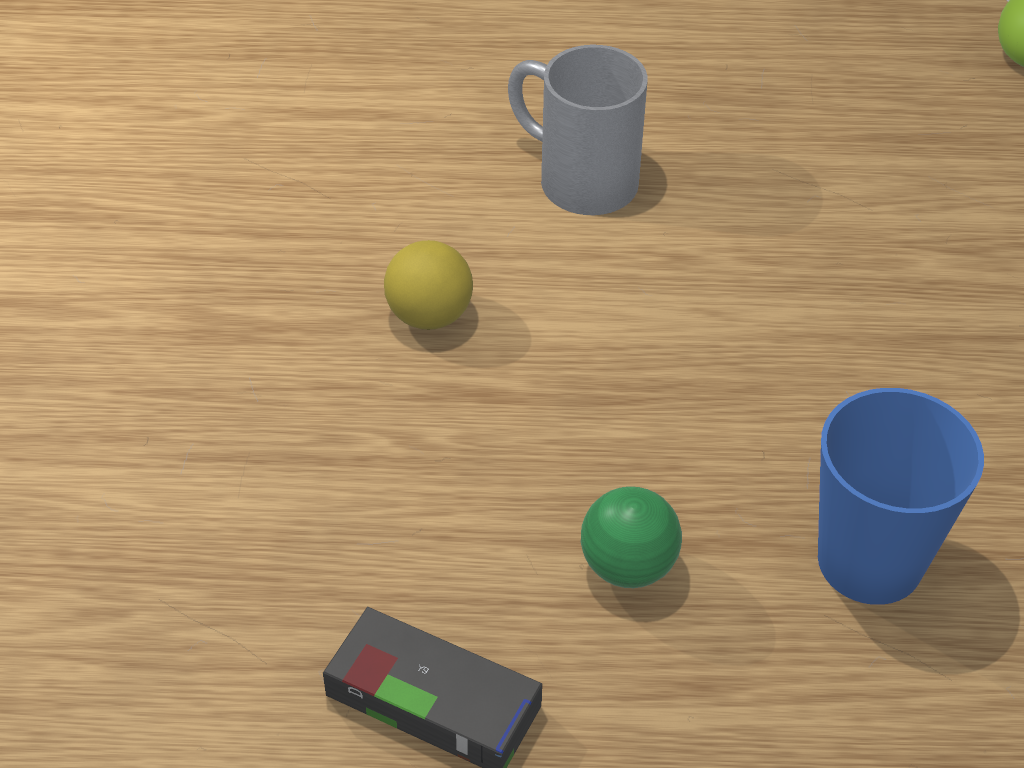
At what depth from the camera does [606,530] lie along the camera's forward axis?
0.931 meters

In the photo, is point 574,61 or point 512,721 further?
point 574,61

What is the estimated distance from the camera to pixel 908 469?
0.961 m

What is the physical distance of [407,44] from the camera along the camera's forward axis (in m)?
1.292

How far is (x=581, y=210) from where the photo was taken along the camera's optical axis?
3.827ft

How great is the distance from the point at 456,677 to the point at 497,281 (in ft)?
1.048

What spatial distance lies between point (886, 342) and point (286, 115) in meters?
0.460

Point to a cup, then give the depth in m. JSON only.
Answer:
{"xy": [895, 470], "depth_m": 0.965}

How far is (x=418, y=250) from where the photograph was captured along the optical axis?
3.494 ft

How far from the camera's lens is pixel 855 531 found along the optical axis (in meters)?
0.907

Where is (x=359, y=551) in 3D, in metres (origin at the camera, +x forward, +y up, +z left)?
(0.981, -0.097, 0.088)

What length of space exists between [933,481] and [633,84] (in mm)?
357

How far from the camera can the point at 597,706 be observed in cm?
91.5

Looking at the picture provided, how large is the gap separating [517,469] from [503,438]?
25 millimetres

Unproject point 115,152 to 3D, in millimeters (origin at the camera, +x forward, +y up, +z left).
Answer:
(1208, 164, 281)

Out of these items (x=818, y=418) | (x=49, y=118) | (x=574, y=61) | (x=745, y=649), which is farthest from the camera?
(x=49, y=118)

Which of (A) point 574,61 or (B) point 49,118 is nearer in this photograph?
(A) point 574,61

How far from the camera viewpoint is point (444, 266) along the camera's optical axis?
3.476ft

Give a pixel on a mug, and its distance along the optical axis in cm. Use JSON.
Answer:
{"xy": [586, 137], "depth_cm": 111.7}
